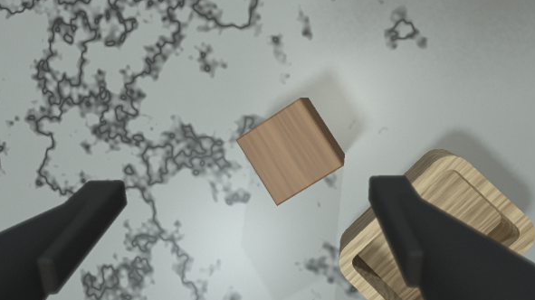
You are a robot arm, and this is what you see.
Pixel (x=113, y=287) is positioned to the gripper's left.
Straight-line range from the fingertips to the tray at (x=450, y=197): 0.165 m.
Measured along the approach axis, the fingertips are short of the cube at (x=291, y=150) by 0.094 m.
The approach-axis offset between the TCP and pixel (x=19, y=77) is 0.180 m.
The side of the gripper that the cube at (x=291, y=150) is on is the right.
